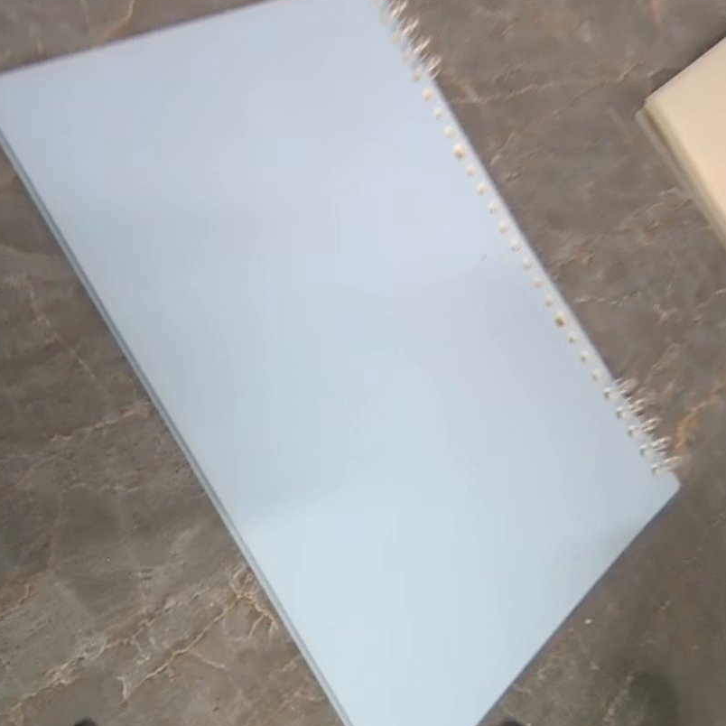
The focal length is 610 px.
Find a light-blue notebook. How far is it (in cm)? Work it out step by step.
Pixel: (429, 464)
Edge pixels: (173, 27), (540, 648)
Apparent size = √((540 - 173)² + (648 - 27)²) = 721 px
Real size ≈ 26.8 cm
Distance = focal length · real size / apparent size = 610 · 26.8 / 721 = 22.7 cm
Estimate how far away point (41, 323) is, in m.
0.194
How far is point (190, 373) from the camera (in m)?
0.208
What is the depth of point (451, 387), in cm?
24.9
